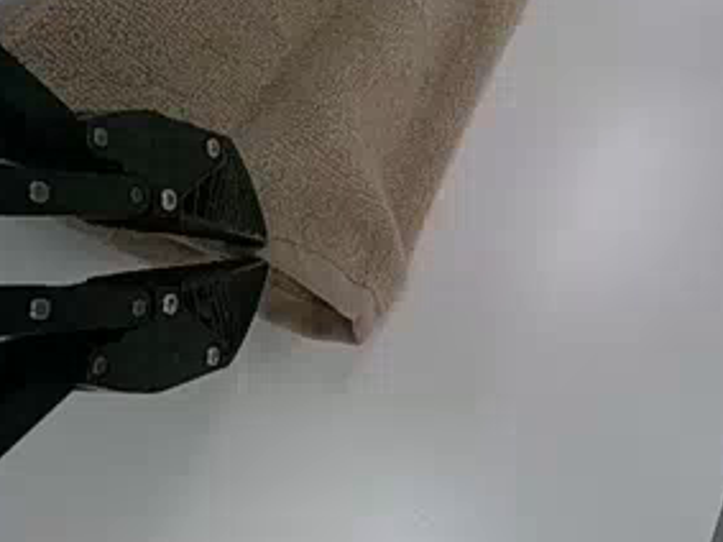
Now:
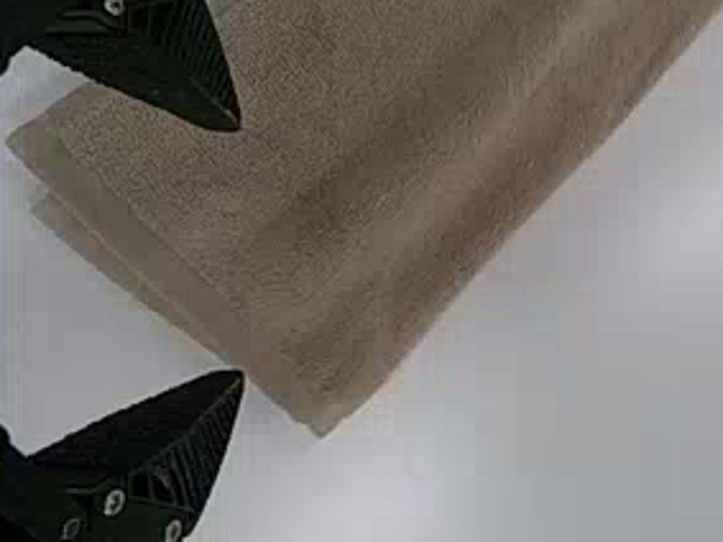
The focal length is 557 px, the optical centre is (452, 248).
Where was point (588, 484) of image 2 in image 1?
[607, 362]
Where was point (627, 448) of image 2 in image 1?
[627, 317]
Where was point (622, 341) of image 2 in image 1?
[588, 209]
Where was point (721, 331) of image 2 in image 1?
[665, 185]
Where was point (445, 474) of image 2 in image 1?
[473, 383]
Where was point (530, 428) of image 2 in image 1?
[537, 314]
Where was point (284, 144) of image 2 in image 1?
[212, 46]
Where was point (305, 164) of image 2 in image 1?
[239, 64]
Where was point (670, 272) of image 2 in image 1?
[606, 135]
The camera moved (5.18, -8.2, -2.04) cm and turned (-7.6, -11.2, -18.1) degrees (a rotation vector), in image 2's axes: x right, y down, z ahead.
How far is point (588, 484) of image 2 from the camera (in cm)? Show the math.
In image 1: (607, 362)
Lens distortion: small
Without the rotation = (607, 362) rotated by (7.6, 11.2, 18.1) degrees = (690, 355)
Shift in y = 355 - 484 = -129 px
Pixels from centre = 355 - 248 = 107 px
Depth = (focal length * move down - pixels from centre * move ahead) / shift = (557 * (-8.2) - 107 * (-2.04)) / (-129) = (-4567.4 - (-218.28)) / (-129) = -4349.12 / (-129) = 33.7 cm
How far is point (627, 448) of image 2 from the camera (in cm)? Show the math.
In image 1: (627, 317)
Lens distortion: small
Without the rotation = (627, 317) rotated by (7.6, 11.2, 18.1) degrees = (729, 318)
Shift in y = 318 - 448 = -130 px
Pixels from centre = 318 - 248 = 70 px
Depth = (focal length * move down - pixels from centre * move ahead) / shift = (557 * (-8.2) - 70 * (-2.04)) / (-130) = (-4567.4 - (-142.8)) / (-130) = -4424.6 / (-130) = 34.0 cm
